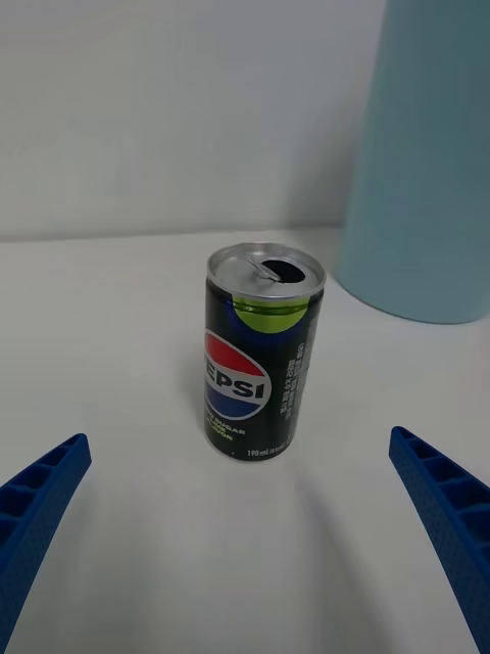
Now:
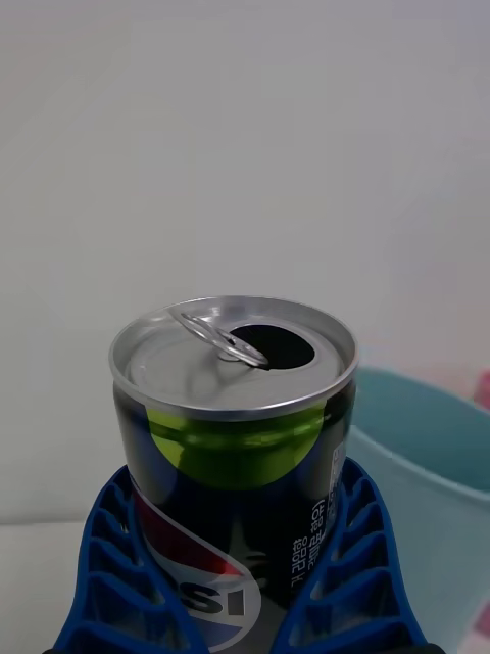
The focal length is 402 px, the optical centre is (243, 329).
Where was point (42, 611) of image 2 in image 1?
[173, 268]
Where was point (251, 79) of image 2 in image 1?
out of view
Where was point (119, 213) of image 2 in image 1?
out of view
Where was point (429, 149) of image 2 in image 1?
out of view
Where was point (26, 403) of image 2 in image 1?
[123, 106]
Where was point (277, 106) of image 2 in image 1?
out of view
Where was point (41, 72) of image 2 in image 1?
out of view
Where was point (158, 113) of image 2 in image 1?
out of view
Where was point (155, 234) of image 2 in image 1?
out of view
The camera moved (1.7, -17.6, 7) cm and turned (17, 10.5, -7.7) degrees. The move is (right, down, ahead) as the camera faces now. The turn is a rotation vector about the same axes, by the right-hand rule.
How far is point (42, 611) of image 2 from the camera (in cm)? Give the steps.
Match in image 1: (173, 268)
Lens distortion: small
Corrected for the turn = (173, 268) rotated by (-17, -10.5, 7.7) degrees = (95, 374)
Shift in y = 374 - 611 = -237 px
Pixels from centre = 374 - 329 = 45 px
Depth = (focal length * move down - pixels from centre * move ahead) / shift = (402 * (-17.6) - 45 * 7) / (-237) = (-7075.2 - 315) / (-237) = -7390.2 / (-237) = 31.2 cm
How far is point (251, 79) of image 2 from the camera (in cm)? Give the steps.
Match in image 1: out of view, so can't triangulate
Estimated depth ≈ 30.8 cm
